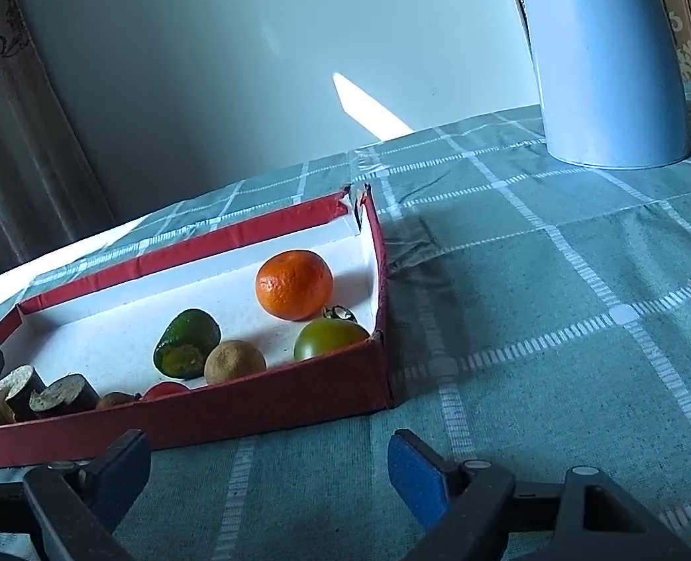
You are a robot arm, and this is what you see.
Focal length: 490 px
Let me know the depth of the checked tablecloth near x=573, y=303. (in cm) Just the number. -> 22.1
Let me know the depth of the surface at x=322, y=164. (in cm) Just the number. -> 60.5
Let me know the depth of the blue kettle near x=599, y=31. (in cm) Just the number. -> 31.6
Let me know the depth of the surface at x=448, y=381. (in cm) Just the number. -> 20.0
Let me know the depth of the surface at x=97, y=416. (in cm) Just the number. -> 19.0
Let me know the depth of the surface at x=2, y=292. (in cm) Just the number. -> 56.2
